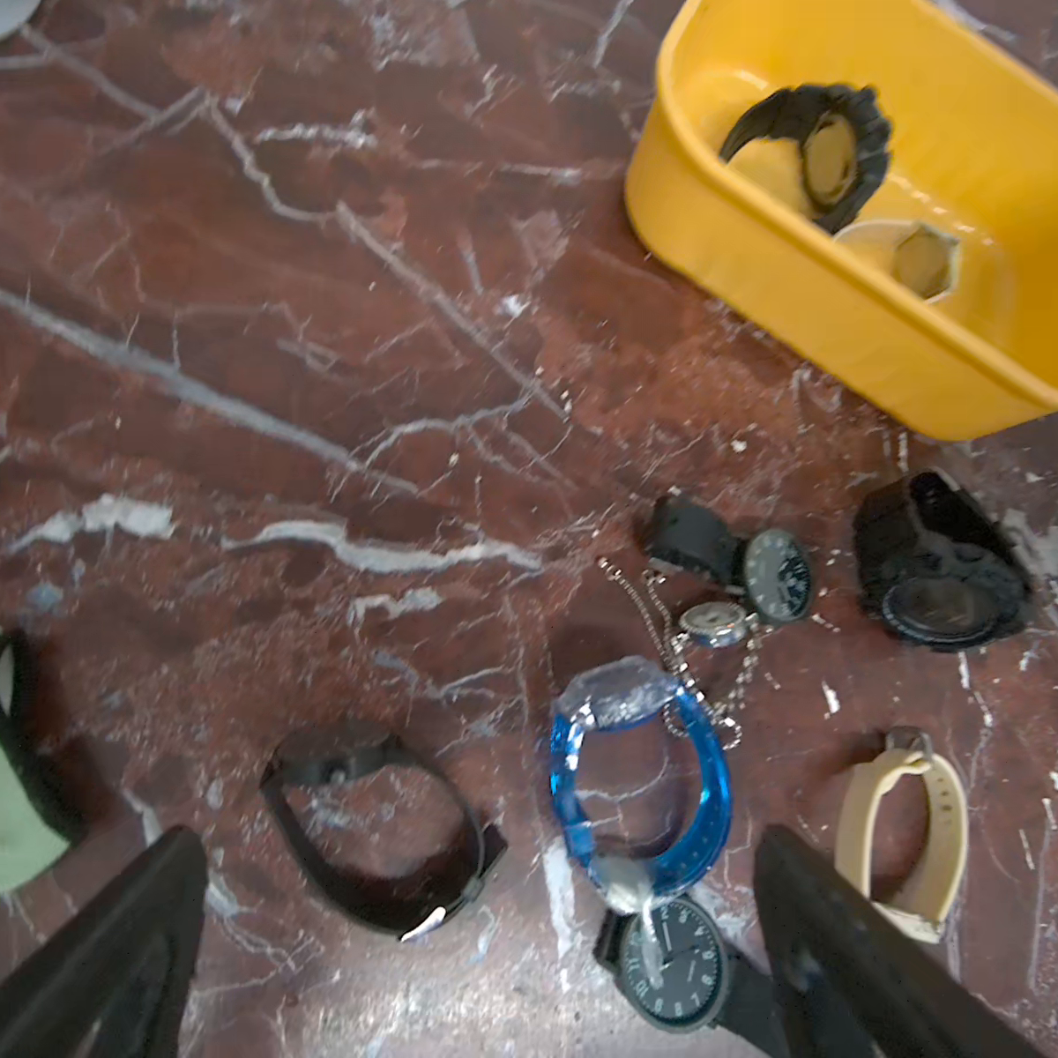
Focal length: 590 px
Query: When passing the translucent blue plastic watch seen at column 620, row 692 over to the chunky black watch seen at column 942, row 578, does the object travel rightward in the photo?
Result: yes
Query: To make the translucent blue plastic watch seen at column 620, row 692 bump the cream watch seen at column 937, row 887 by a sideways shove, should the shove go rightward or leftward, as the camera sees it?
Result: rightward
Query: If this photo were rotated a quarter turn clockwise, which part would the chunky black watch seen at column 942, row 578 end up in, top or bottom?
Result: bottom
